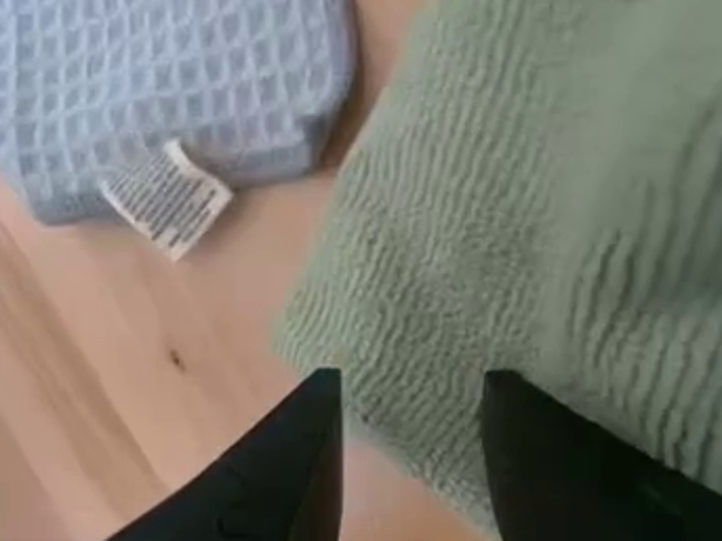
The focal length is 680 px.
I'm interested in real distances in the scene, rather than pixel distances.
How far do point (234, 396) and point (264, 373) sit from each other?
0.038 ft

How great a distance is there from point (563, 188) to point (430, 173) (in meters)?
0.019

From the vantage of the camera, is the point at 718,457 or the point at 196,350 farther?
the point at 196,350

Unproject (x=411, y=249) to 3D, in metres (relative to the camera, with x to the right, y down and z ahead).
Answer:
(0.007, -0.003, 0.102)

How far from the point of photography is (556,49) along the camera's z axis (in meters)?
0.089

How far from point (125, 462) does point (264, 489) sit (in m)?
0.142

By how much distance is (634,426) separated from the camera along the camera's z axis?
0.277 ft

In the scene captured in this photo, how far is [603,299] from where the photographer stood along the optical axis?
8.5 centimetres

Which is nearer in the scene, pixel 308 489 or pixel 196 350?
pixel 308 489

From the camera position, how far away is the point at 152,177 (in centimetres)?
15.9

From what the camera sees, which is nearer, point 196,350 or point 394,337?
point 394,337

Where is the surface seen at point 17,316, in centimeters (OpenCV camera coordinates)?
(-10.2, 1.4, 20.4)

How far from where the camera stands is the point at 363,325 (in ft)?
0.347

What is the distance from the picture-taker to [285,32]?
0.481 feet

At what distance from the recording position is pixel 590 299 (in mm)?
86

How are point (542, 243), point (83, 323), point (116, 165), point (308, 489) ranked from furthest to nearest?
point (83, 323) > point (116, 165) > point (542, 243) > point (308, 489)

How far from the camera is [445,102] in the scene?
0.097 m

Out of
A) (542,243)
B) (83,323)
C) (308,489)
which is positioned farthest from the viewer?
(83,323)

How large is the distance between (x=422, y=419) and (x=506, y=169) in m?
0.040

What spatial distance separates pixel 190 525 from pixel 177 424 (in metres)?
0.127

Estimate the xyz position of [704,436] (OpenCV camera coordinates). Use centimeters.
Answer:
(4.1, 2.0, 8.0)

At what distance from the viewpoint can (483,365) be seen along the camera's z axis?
0.328 ft
